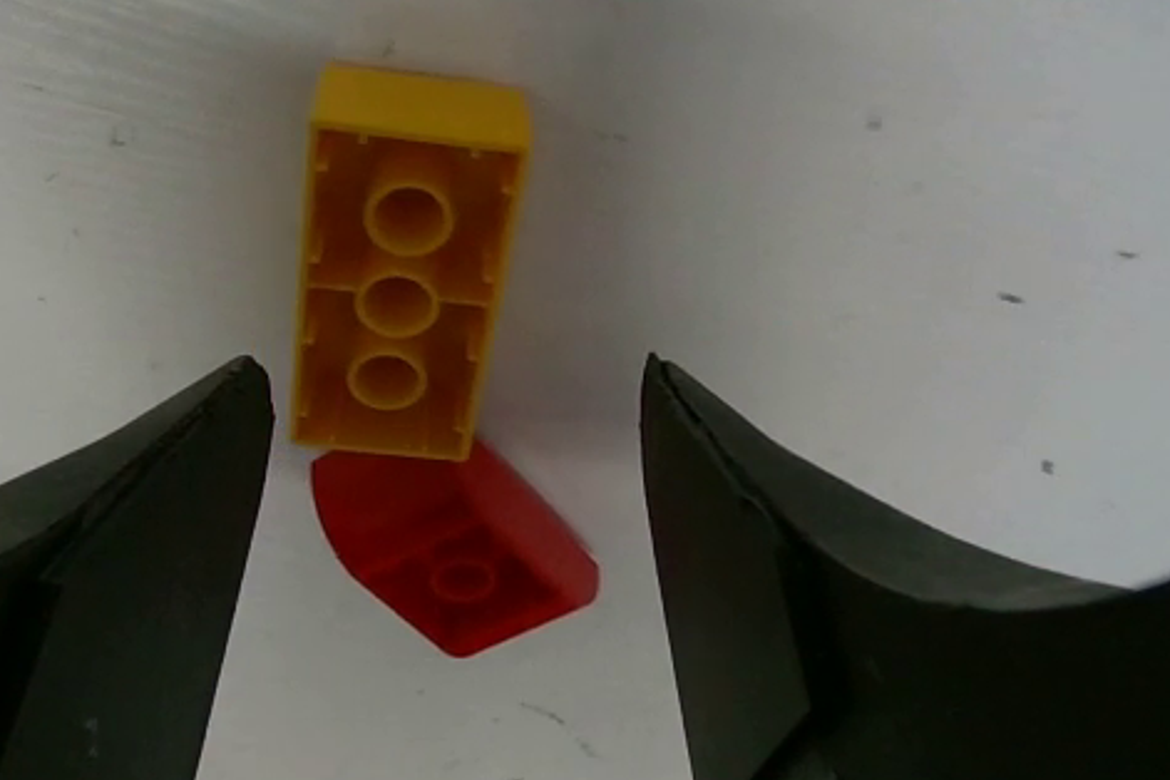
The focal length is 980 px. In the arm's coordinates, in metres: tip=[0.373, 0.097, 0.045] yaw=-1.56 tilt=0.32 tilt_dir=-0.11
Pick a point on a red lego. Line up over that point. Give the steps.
Red lego: pixel (453, 545)
Spot straight below the gripper: (453, 327)
Error right in the image ≈ -0.002 m
Error up in the image ≈ -0.053 m
Image right, in the arm's axes = (cos(yaw), sin(yaw)) = (cos(-1.56), sin(-1.56)) = (0.011, -1.000)
Image up, in the arm's axes = (-sin(yaw), cos(yaw)) = (1.000, 0.011)
Move = error right * image right + error up * image up = -0.002 * (0.011, -1.000) + (-0.053) * (1.000, 0.011) = (-0.053, 0.001) m
Target = tip + move = (0.373, 0.097) + (-0.053, 0.001) = (0.320, 0.098) m
Length of the move = sqrt((-0.053)^2 + 0.001^2) = 0.053 m
Lined up to begin with (within 0.02 m)? 0.053 >= 0.02, so no
